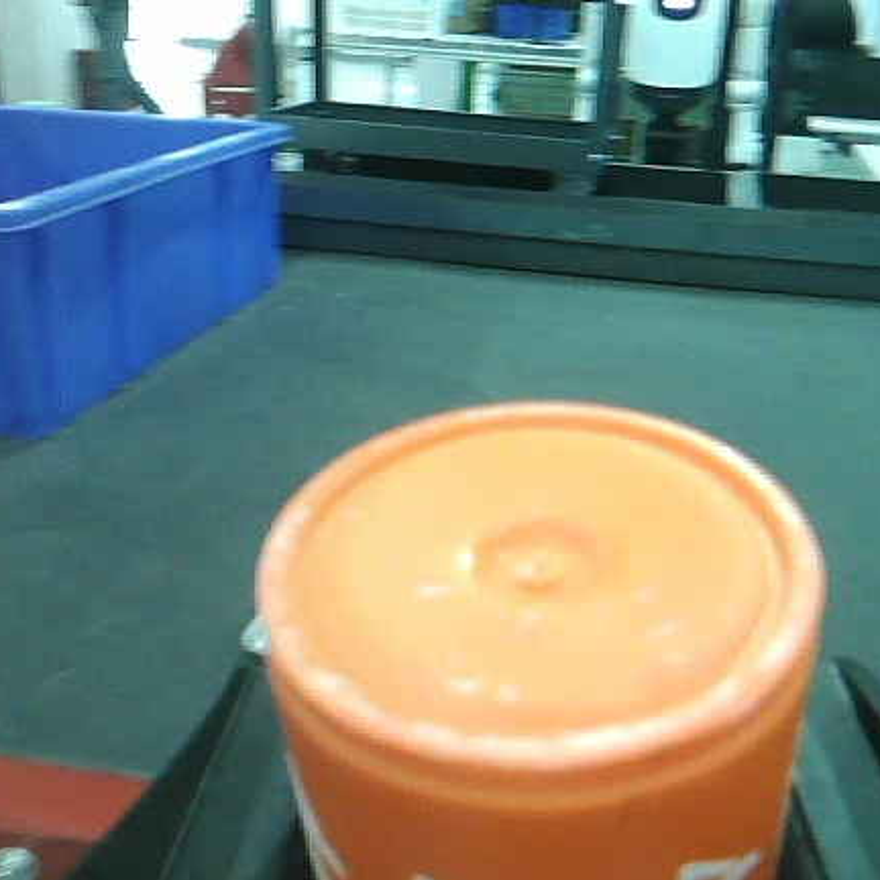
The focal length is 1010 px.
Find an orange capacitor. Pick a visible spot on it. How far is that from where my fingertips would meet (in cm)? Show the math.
Where the fingertips would meet: pixel (534, 706), depth ~ 12.0 cm
Orange capacitor: pixel (542, 612), depth ~ 7.8 cm
Forward = object depth - fingertip depth = 7.8 - 12.0 = -4.2 cm
Right of the fingertips ~ 0.1 cm
Down from the fingertips ~ -1.8 cm
Total distance = sqrt(forward**2 + right**2 + down**2) = sqrt((-4.2)**2 + 0.1**2 + (-1.8)**2) = 4.6 cm
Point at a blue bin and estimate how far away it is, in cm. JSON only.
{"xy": [64, 245], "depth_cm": 69.8}
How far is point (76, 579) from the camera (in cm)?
58.5
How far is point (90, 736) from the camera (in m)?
0.467
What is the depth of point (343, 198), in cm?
125.4
